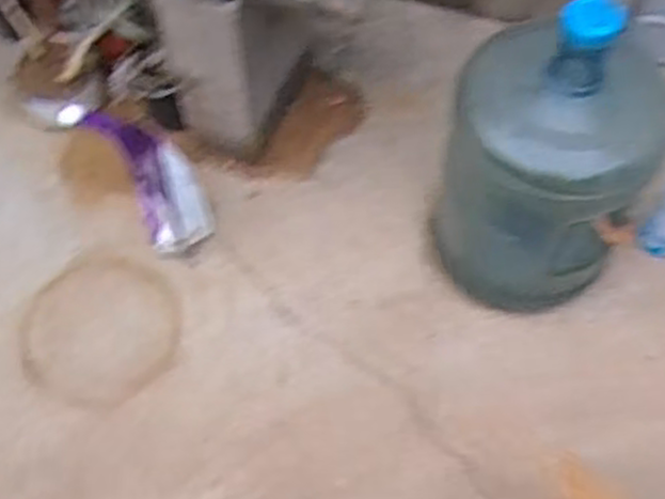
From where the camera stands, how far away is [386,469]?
114.1 centimetres

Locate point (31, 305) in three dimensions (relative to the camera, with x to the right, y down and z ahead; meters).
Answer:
(-0.471, 0.087, 1.286)

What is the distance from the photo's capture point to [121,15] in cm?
135.8

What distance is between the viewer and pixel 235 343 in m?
1.266

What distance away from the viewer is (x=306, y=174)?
1377mm

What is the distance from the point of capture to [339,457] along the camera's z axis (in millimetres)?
1156

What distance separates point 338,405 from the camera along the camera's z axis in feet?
3.938

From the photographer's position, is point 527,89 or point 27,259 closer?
point 527,89

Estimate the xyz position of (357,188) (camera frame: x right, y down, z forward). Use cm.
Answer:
(4.0, -10.0, 135.5)

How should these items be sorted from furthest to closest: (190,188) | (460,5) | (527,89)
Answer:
1. (460,5)
2. (190,188)
3. (527,89)

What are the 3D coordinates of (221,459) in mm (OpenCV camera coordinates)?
(-158, 299, 1173)

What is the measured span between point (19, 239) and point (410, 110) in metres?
0.678

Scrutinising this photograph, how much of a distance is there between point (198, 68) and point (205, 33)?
8.8cm

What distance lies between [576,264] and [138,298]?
0.666 meters

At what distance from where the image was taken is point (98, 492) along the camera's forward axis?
115.9cm

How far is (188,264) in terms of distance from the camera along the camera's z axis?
132.1 cm

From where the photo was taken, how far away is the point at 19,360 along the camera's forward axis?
4.098 feet

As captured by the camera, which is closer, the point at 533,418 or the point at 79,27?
the point at 533,418

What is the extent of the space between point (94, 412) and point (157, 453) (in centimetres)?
11.6

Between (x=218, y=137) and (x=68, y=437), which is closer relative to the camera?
(x=68, y=437)

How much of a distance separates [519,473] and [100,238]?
2.411 ft

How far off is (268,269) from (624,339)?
1.833ft

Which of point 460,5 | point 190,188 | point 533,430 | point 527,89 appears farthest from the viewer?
point 460,5
